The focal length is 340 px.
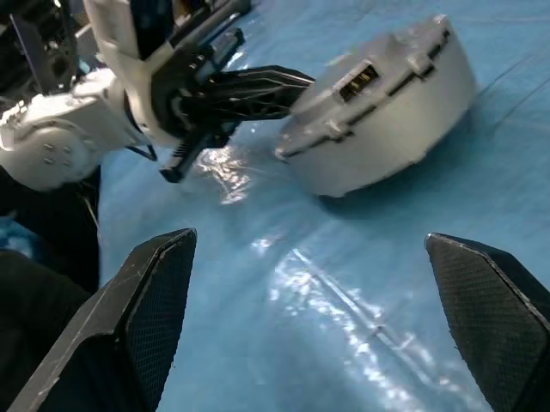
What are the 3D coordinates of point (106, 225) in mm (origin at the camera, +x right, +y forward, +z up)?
(-167, 346, -19)

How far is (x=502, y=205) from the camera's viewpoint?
12.5 centimetres

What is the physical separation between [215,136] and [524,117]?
0.539ft

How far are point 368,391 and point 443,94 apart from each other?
0.369 ft

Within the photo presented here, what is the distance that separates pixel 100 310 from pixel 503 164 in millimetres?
147

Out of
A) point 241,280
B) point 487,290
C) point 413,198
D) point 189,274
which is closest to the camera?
point 487,290

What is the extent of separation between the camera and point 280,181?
0.210 meters

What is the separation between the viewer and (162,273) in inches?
2.93

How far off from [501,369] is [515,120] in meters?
0.117

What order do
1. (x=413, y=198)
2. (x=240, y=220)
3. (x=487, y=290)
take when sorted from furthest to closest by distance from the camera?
1. (x=240, y=220)
2. (x=413, y=198)
3. (x=487, y=290)

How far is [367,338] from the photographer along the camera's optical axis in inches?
4.87

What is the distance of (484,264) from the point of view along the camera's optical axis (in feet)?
0.243

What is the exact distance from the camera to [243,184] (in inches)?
9.05

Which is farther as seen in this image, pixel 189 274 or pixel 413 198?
pixel 413 198

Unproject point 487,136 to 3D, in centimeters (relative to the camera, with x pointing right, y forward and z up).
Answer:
(9.4, 14.5, 3.1)

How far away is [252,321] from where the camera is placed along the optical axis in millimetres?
156

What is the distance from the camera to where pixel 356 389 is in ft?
0.377

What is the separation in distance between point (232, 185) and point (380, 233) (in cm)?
12.0

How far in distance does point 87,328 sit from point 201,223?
0.175 metres

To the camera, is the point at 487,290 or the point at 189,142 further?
the point at 189,142

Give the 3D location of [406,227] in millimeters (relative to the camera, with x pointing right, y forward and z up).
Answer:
(56, 140, -9)

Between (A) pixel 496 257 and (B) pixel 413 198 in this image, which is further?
(B) pixel 413 198

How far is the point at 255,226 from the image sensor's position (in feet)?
0.652
